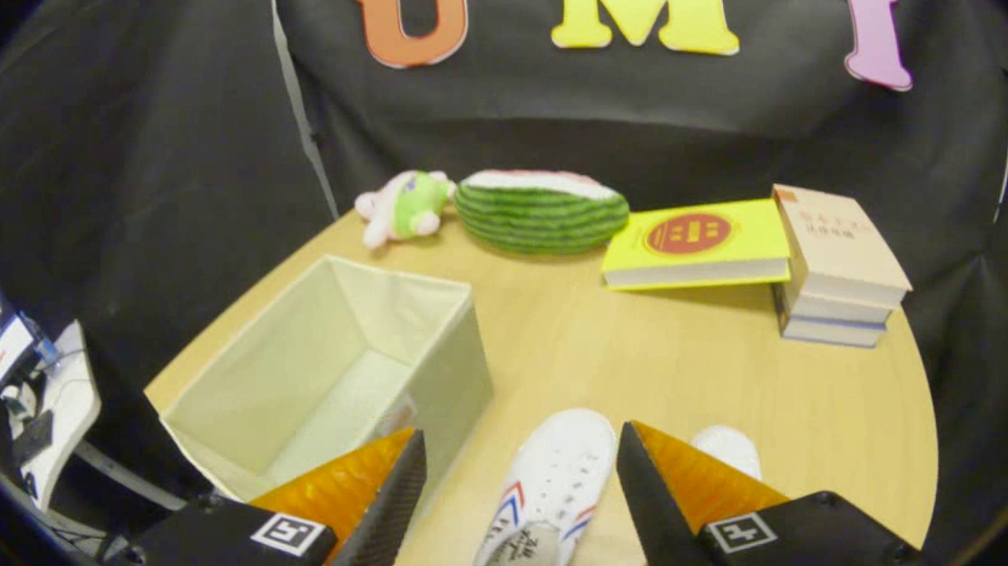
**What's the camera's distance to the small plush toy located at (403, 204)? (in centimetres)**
68.4 centimetres

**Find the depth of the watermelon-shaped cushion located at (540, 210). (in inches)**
23.0 inches

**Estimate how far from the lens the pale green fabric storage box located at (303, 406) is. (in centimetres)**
41.4 centimetres

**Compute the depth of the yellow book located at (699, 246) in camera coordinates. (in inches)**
20.5 inches

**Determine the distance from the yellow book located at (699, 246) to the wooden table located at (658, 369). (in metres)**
0.210 metres

